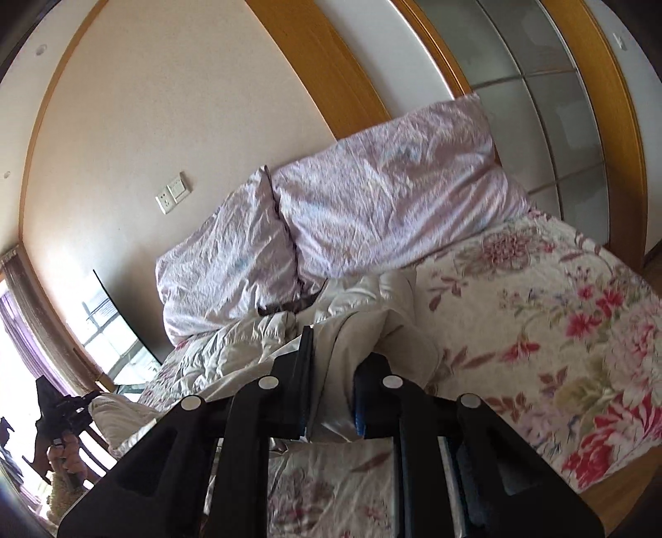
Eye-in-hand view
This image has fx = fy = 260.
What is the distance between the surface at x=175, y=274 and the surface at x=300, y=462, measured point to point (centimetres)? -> 76.8 centimetres.
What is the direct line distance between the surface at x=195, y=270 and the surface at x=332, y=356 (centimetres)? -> 77.6 centimetres.
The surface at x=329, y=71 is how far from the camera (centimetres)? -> 53.2 centimetres.
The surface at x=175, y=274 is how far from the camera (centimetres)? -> 77.5 centimetres.
